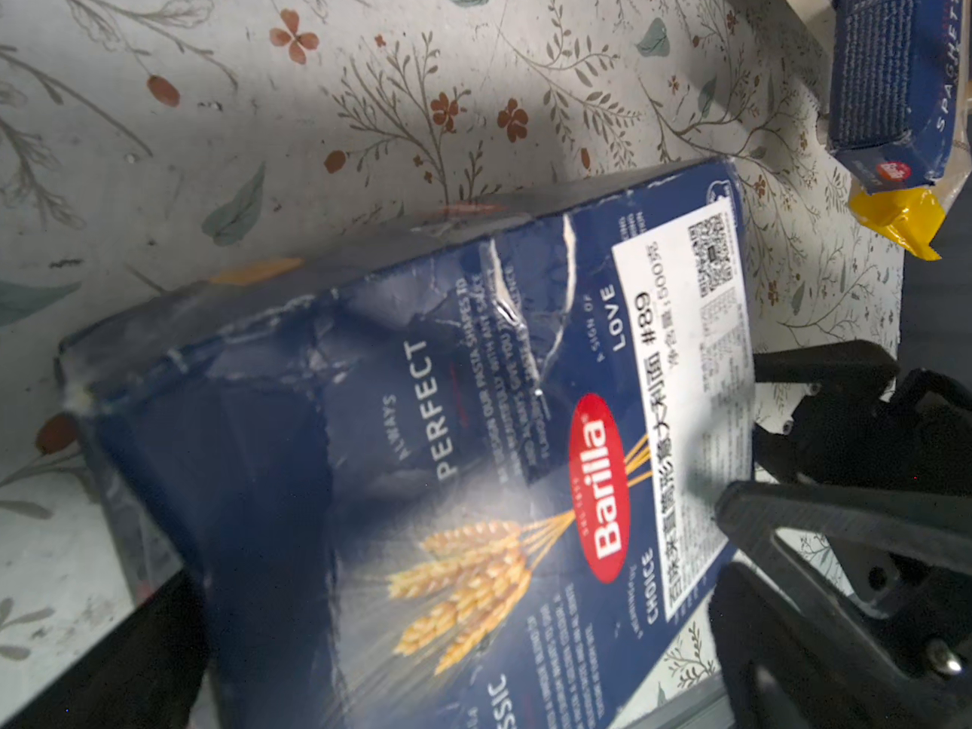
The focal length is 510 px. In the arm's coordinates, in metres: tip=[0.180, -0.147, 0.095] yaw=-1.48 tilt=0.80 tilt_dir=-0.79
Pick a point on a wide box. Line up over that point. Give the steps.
Wide box: at (424, 436)
Where the gripper would land: (422, 571)
Error right in the image ~ -0.001 m
Error up in the image ~ 0.025 m
Image right, in the arm's axes = (cos(yaw), sin(yaw)) = (cos(-1.48), sin(-1.48)) = (0.091, -0.996)
Image up, in the arm's axes = (-sin(yaw), cos(yaw)) = (0.996, 0.091)
Move = error right * image right + error up * image up = -0.001 * (0.091, -0.996) + 0.025 * (0.996, 0.091) = (0.025, 0.003) m
Goal = tip + move = (0.180, -0.147) + (0.025, 0.003) = (0.205, -0.144) m
Length of the move = sqrt(0.025**2 + 0.003**2) = 0.025 m
Already lined up (within 0.02 m)? 0.025 >= 0.02, so no
